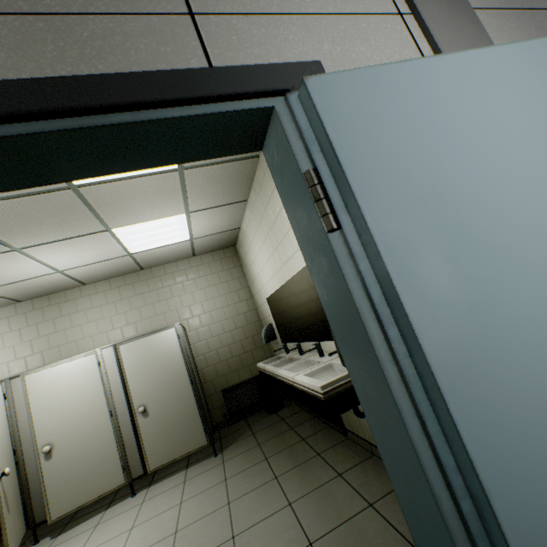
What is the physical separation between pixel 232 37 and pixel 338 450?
338 cm

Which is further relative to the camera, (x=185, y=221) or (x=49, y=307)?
(x=49, y=307)

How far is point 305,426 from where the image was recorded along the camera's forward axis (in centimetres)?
378

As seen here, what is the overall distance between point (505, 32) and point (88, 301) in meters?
6.08

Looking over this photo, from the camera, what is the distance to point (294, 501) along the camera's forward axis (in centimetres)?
233

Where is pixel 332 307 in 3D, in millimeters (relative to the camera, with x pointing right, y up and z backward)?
(181, -103, -834)

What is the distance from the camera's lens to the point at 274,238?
348 cm

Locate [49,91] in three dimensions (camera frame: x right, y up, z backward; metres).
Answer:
(-0.53, 0.43, -0.65)

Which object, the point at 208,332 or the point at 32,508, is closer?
the point at 32,508

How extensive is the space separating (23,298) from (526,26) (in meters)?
6.60

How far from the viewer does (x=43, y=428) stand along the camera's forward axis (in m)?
3.40

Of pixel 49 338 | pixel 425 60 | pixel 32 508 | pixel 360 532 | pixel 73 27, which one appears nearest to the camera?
pixel 73 27

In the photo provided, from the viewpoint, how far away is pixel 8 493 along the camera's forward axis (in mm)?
2877

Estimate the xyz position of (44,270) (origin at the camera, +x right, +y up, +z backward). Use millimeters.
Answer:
(-3314, 43, -3965)

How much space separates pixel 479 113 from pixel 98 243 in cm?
421

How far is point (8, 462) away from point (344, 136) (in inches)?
184

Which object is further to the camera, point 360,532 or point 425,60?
point 360,532

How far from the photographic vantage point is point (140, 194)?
120 inches

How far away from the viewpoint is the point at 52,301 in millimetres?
4918

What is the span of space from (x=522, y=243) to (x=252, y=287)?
497 cm

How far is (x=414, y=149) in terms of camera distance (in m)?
0.74

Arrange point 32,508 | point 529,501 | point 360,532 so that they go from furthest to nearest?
point 32,508
point 360,532
point 529,501

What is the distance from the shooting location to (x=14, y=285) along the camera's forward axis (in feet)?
13.5
